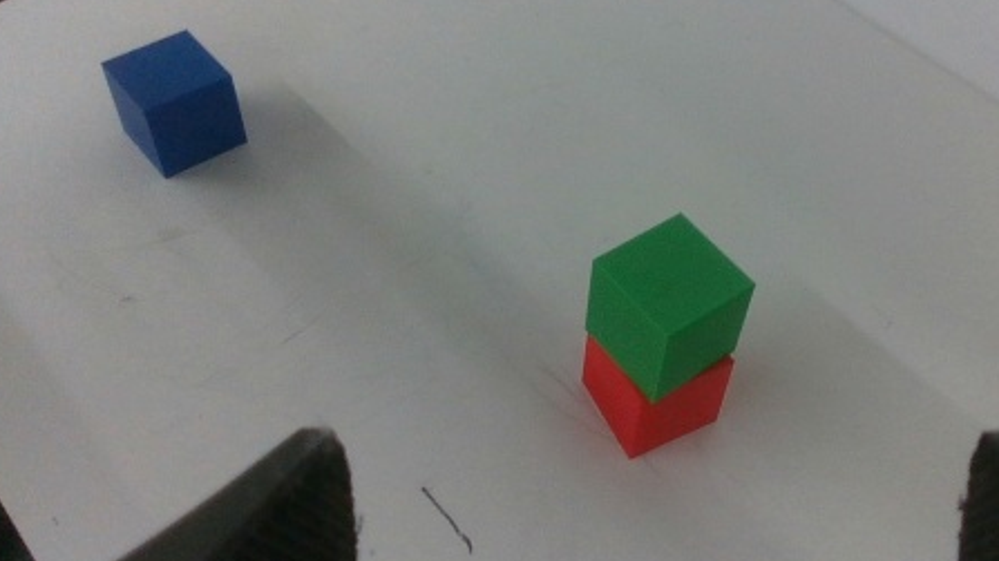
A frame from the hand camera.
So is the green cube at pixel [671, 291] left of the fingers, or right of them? right
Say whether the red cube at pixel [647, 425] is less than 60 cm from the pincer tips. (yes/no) yes
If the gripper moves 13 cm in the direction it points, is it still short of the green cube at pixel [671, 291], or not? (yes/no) yes
